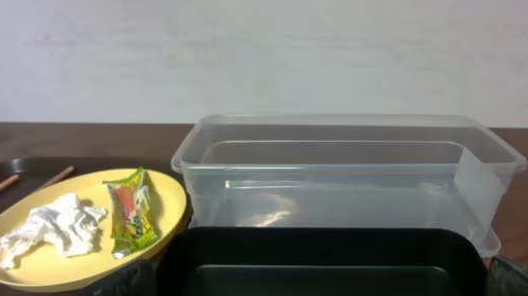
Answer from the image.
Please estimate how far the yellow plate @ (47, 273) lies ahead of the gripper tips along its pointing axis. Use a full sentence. The fingertips would come level with the yellow plate @ (47, 273) after a forward move of 15.9 cm.
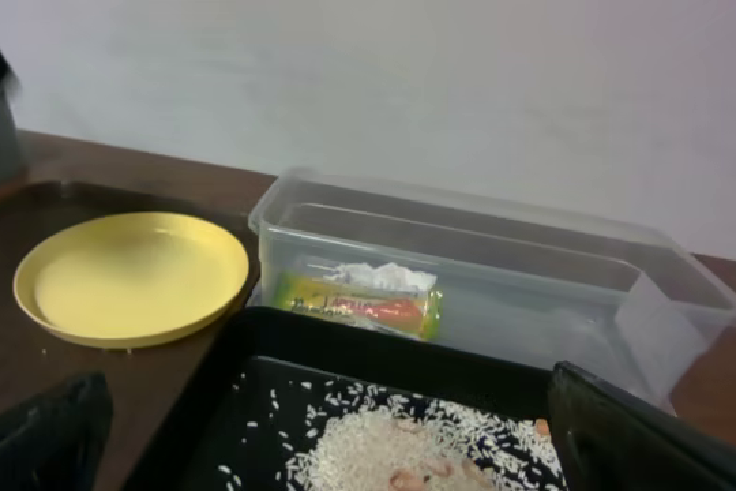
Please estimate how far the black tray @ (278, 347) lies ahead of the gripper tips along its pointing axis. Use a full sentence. The fingertips would come level with the black tray @ (278, 347) after a forward move of 19.0 cm.
